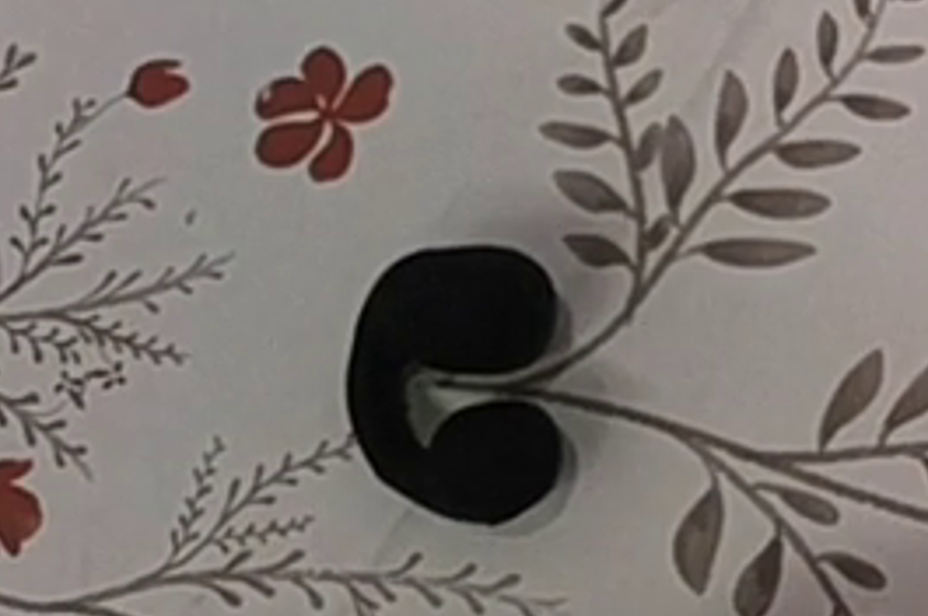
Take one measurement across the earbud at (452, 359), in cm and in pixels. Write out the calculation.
Actual span ≈ 2.6 cm
Opposite edges: (450, 250), (457, 520)
Span in pixels = √((457 - 450)² + (520 - 250)²) = 270 px
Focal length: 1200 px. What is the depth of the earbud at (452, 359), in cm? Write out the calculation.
Distance = focal length × actual span / span in pixels = 1200 × 2.6 / 270 = 11.6 cm
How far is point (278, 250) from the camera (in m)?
0.13
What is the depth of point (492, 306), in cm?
11.6
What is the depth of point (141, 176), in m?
0.14
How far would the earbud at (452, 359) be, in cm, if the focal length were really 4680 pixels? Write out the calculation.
Distance = focal length × actual span / span in pixels = 4680 × 2.6 / 270 = 45.1 cm
